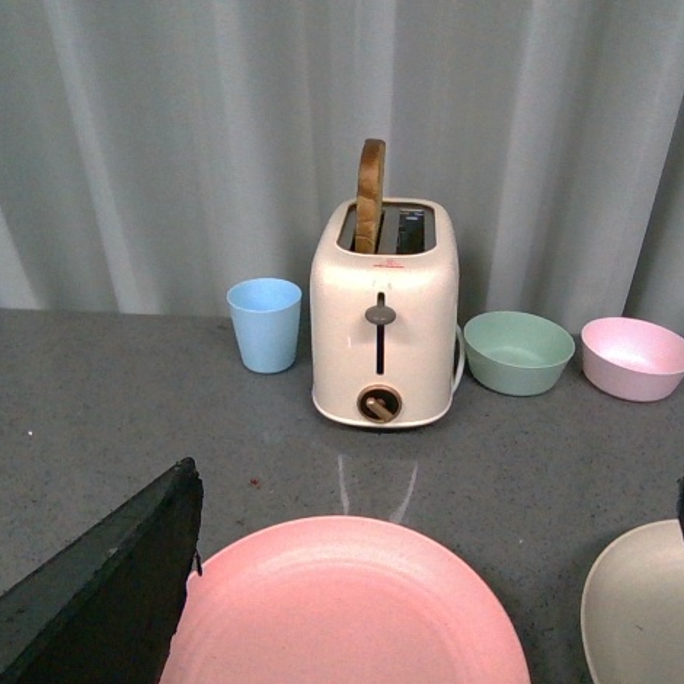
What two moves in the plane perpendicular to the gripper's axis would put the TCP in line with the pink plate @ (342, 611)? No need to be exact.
left: 4 centimetres, then down: 28 centimetres
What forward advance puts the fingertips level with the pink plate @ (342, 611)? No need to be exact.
~18 centimetres
